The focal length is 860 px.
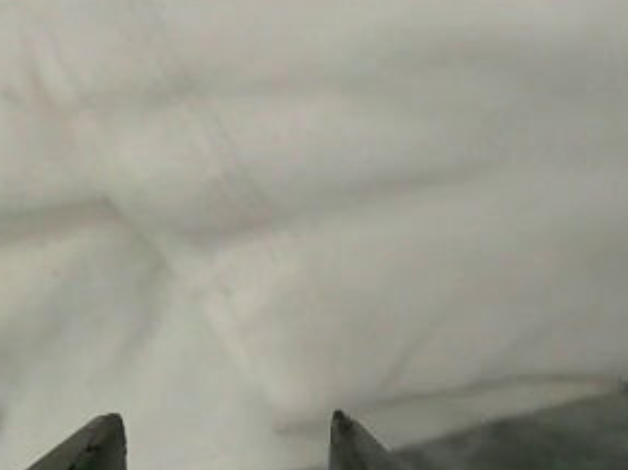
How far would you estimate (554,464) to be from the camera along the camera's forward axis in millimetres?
199

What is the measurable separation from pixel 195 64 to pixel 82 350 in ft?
0.269

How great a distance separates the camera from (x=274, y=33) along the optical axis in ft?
0.567

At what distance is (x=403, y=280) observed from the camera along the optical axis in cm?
19.9

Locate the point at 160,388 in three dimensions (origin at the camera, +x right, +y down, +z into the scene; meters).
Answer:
(-0.038, 0.038, 0.210)

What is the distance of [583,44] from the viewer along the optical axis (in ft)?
0.572

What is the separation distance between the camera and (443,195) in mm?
189

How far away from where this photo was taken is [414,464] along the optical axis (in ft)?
0.666

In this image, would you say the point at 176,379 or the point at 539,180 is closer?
the point at 539,180

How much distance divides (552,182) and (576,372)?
4.4 cm

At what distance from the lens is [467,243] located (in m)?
0.193

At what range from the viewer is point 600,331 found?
0.195 metres

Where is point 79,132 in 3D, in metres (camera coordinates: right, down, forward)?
(-0.048, -0.021, 0.176)

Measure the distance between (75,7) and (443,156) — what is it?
0.265ft

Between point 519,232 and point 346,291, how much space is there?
0.133ft

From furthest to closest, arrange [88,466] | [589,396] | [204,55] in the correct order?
1. [589,396]
2. [204,55]
3. [88,466]

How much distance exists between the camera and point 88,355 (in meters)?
0.212

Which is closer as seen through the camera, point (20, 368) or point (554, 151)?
point (554, 151)

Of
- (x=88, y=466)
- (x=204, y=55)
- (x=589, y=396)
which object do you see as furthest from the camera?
(x=589, y=396)

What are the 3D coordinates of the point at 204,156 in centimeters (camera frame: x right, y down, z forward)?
(-2.3, -1.6, 17.9)

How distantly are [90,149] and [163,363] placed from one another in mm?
60

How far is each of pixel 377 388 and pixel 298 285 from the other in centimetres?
3.1

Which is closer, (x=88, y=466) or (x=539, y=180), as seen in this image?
(x=88, y=466)
